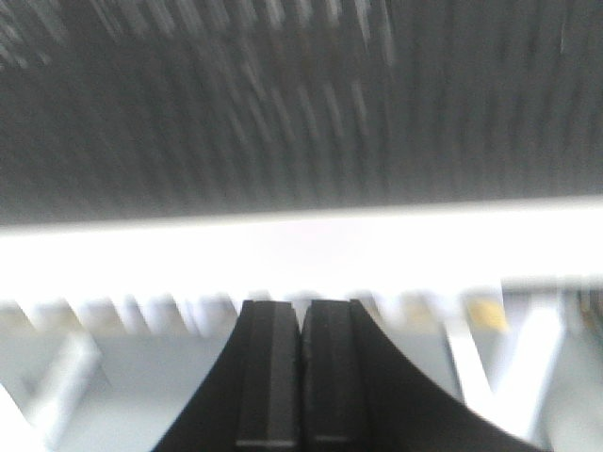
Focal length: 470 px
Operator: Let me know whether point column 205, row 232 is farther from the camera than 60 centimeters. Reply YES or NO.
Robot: NO
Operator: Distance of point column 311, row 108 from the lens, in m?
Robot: 0.292 meters
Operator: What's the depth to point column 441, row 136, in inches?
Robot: 12.0 inches
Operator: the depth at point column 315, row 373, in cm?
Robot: 8.6 centimeters
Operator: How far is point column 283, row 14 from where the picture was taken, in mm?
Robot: 260 millimeters
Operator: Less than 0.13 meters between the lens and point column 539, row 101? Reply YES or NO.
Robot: NO
